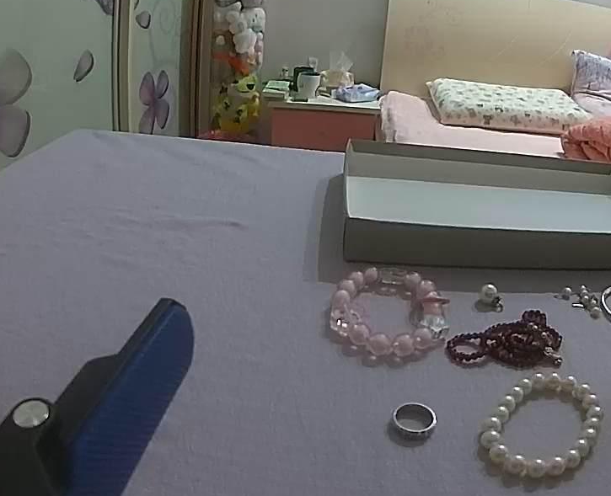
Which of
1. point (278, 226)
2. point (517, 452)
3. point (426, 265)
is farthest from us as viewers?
point (278, 226)

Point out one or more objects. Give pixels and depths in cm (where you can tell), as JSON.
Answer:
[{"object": "empty grey shallow box", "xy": [519, 234], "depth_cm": 35.6}, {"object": "dark red bead string", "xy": [508, 339]}, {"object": "pearl bracelet", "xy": [540, 426]}, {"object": "pink bead bracelet", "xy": [385, 328]}, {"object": "silver ring", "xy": [415, 421]}]

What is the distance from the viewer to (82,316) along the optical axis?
0.986 feet

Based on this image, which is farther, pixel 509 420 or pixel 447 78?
pixel 447 78

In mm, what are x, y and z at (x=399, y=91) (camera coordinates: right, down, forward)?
(414, -703, 2228)

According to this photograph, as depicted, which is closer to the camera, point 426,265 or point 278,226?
point 426,265

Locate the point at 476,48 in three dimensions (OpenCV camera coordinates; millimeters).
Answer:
(758, -895, 2116)

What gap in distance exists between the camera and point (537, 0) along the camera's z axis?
2.00 metres

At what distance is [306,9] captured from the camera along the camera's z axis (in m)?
2.17

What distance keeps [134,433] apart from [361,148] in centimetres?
48.4

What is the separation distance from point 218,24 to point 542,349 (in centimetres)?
211.3

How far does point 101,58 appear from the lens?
1397mm

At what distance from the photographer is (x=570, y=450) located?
20.7 cm

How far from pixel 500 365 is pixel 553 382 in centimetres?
3.4

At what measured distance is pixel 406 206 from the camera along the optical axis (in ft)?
1.55

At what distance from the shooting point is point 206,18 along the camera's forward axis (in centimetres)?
213.3

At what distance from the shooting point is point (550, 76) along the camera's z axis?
2.13 m

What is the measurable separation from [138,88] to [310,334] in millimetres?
1591
